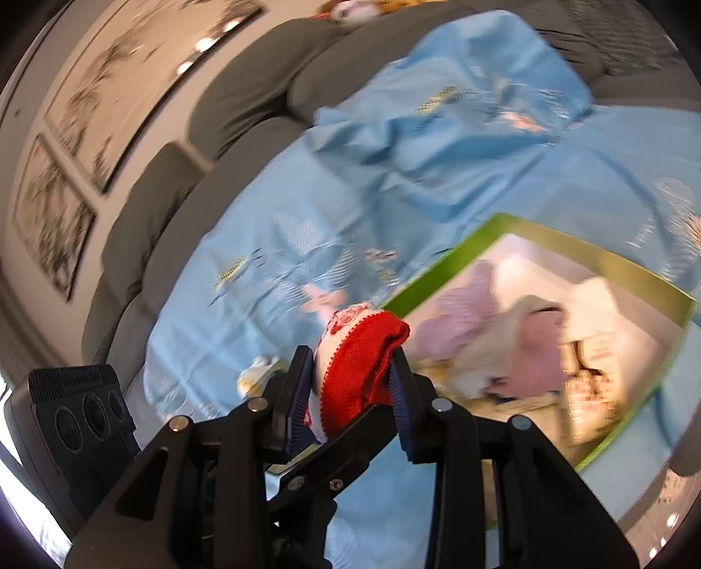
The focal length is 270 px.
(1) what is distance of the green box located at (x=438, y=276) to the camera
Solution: 317 mm
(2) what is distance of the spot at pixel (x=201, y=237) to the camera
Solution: 586 mm
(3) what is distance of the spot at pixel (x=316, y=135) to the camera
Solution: 445 mm
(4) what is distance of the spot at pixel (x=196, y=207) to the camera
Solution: 607 mm
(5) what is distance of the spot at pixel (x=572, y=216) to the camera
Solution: 253 mm
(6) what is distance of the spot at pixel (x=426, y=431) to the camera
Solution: 69 mm
